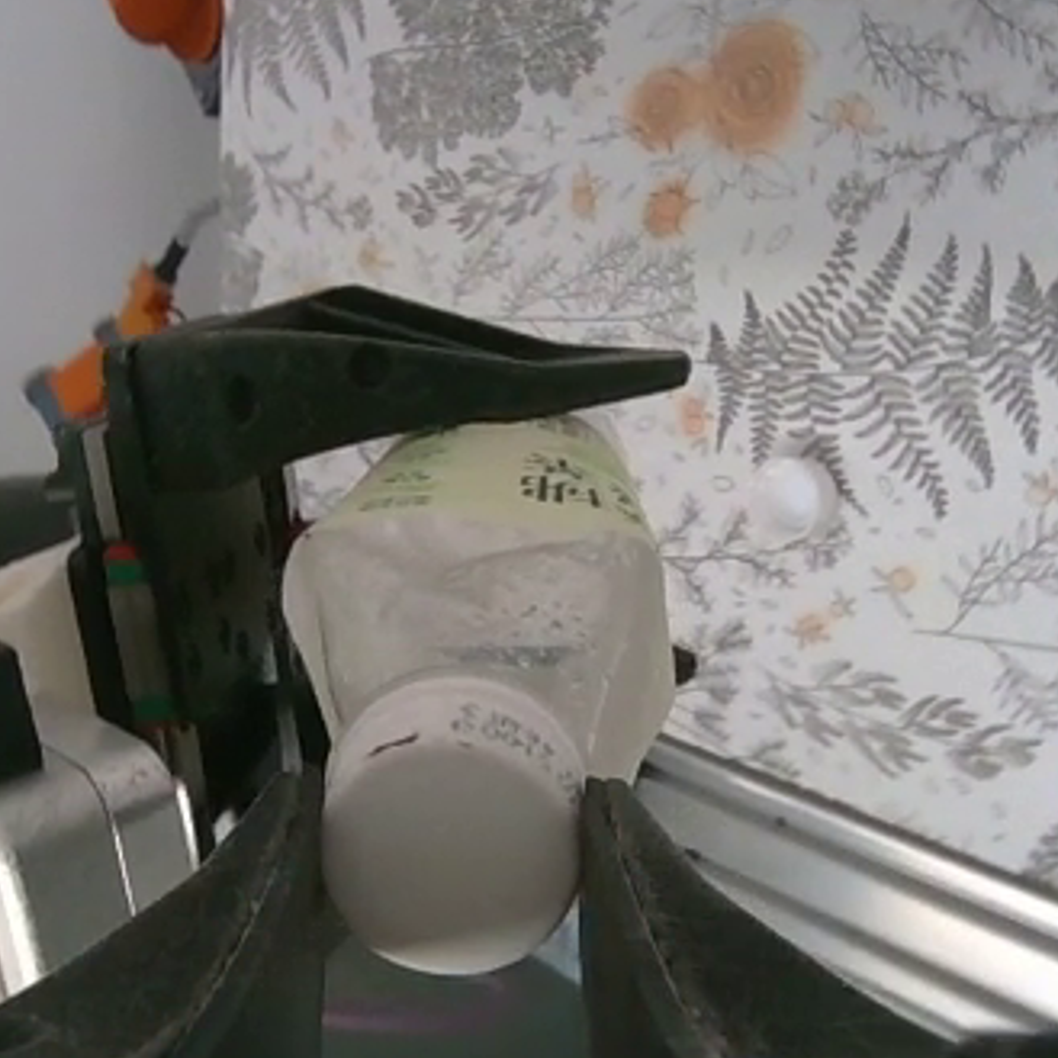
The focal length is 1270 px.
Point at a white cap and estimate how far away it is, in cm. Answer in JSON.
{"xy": [451, 773], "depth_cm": 13.6}
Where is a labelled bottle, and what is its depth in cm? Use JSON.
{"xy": [474, 602], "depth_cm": 17.6}
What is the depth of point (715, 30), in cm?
46.9
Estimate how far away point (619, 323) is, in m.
0.523
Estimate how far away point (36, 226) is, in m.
0.730
